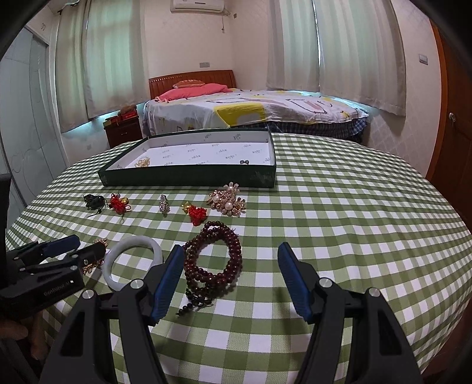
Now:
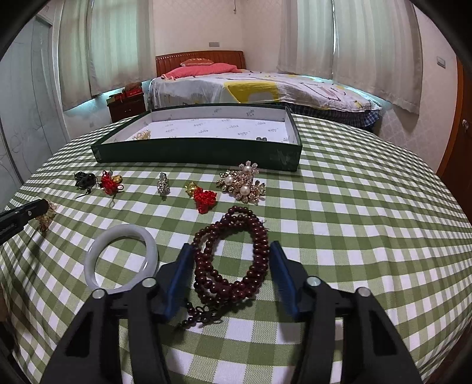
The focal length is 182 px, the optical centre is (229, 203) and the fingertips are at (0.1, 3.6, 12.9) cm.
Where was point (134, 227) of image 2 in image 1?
[143, 237]
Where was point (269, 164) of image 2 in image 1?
[250, 183]
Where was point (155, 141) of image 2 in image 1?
[155, 168]
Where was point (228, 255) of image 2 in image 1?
[216, 255]
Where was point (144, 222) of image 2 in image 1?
[151, 234]
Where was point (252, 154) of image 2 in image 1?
[235, 176]
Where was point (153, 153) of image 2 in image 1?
[153, 178]
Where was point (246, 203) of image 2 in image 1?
[230, 216]
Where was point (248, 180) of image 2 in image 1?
[231, 197]
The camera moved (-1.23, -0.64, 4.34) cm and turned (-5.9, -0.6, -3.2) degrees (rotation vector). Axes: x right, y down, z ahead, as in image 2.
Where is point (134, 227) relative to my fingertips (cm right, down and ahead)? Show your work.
In image 1: (143, 237)
Lens distortion: too large to triangulate
Depth by eye ~ 13.5 cm
Right of the camera ~ -7.9 cm
Down from the camera ~ 2.0 cm
From the fingertips = (right, down, depth) - fingertips = (-7.9, 2.0, 13.5) - (0.1, 3.6, 12.9) = (-8.0, -1.6, 0.6) cm
Between the fingers? no
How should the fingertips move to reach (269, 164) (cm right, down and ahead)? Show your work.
In image 1: (250, 183)
Lens distortion: too large to triangulate
Depth by eye ~ 20.3 cm
Right of the camera = (x - centre x) * depth / focal length = (269 - 229) * 20.3 / 182 = 4.5 cm
Down from the camera = (y - centre y) * depth / focal length = (164 - 203) * 20.3 / 182 = -4.4 cm
From the fingertips = (right, down, depth) - fingertips = (4.5, -4.4, 20.3) - (0.1, 3.6, 12.9) = (4.4, -8.0, 7.4) cm
Between the fingers? no
